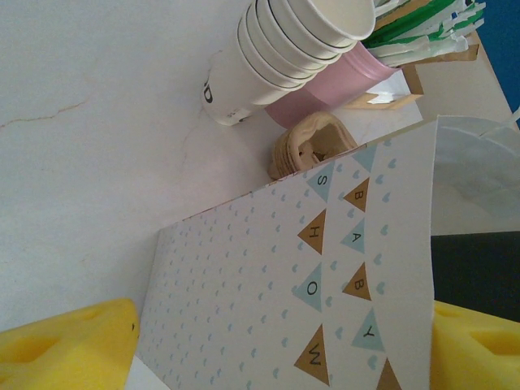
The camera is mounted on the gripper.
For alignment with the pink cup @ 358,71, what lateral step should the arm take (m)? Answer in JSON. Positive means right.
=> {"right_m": 0.099}
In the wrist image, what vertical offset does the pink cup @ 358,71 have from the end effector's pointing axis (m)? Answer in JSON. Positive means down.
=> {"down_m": -0.044}
